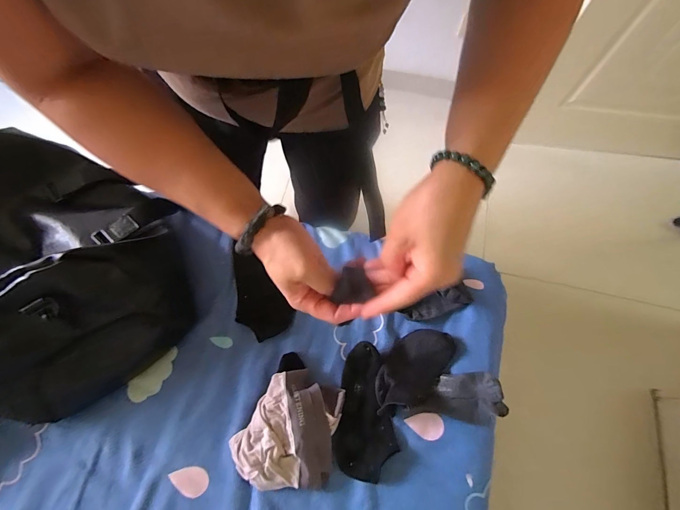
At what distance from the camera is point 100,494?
0.49 metres

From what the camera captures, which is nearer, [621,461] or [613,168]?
[621,461]

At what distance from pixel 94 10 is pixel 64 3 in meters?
0.01

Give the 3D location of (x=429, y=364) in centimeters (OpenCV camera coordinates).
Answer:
(15.8, 19.4, 57.1)

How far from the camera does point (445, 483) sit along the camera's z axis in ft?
1.70

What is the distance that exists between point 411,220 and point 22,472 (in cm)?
70.1

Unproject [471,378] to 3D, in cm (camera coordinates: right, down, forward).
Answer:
(21.8, 20.6, 53.8)

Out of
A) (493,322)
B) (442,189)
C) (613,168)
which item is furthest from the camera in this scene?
(613,168)

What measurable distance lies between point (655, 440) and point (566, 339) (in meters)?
0.43

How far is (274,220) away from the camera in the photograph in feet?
1.01

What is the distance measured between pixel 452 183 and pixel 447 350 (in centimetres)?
41.4

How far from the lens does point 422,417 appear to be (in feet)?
1.78

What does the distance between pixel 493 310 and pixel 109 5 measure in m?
0.67

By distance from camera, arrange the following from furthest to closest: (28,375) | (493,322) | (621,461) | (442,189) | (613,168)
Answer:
(613,168) → (621,461) → (493,322) → (28,375) → (442,189)

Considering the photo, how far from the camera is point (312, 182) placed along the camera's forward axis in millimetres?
667

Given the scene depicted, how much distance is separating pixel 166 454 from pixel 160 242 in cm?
35.6

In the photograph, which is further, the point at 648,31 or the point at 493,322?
the point at 648,31

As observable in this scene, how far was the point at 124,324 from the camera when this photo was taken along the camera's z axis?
51.0 centimetres

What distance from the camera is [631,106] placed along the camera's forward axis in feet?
4.05

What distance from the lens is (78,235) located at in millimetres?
543

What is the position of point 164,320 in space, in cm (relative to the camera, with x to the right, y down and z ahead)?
(-29.9, 11.2, 55.0)

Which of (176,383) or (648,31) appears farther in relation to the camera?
(648,31)

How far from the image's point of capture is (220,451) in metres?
0.53
